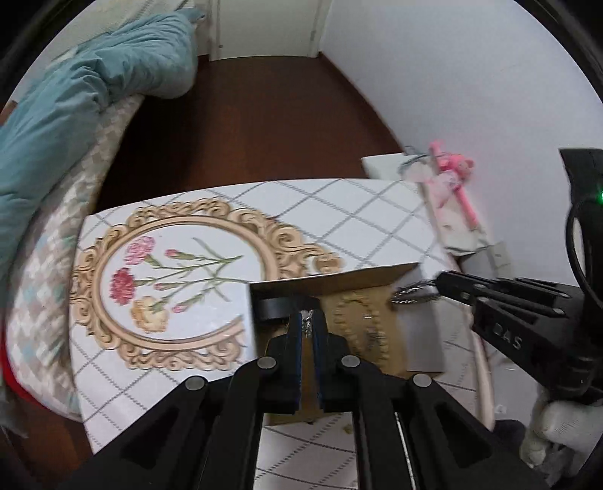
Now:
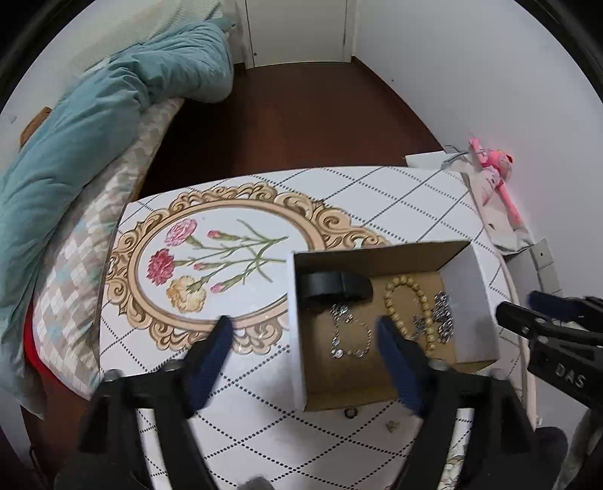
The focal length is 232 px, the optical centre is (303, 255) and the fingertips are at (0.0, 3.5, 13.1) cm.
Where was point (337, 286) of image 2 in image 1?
[289, 310]
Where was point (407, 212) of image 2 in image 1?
[359, 227]
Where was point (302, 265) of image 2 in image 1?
[257, 289]
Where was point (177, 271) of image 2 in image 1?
[139, 291]
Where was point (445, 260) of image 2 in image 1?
[396, 276]
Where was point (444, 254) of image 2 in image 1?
[394, 272]
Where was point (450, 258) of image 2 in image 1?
[401, 274]
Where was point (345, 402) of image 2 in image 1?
[300, 418]
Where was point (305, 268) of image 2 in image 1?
[260, 292]
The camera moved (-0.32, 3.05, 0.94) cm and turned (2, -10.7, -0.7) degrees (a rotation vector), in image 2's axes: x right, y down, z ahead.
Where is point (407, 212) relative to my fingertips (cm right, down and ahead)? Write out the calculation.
Match in image 1: (359, 227)
Lens distortion: too large to triangulate
Estimated depth ≈ 28.1 cm
Right of the camera ≈ 13.7 cm
Down from the camera ≈ -5.8 cm
Offset = (right, down, depth) - fingertips = (13.7, -5.8, 28.1) - (0.0, 3.5, 13.1) = (13.7, -9.3, 15.0) cm
Between the fingers? no
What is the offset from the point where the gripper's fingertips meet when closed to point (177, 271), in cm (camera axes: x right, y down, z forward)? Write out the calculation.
Match in image 1: (139, 291)
Lens distortion: too large to triangulate
Estimated depth ≈ 24.9 cm
Right of the camera ≈ -15.2 cm
Down from the camera ≈ 1.9 cm
Offset = (right, down, depth) - fingertips = (-15.2, 1.9, 24.9) - (0.0, 3.5, 13.1) = (-15.2, -1.6, 11.8) cm
Between the fingers? no
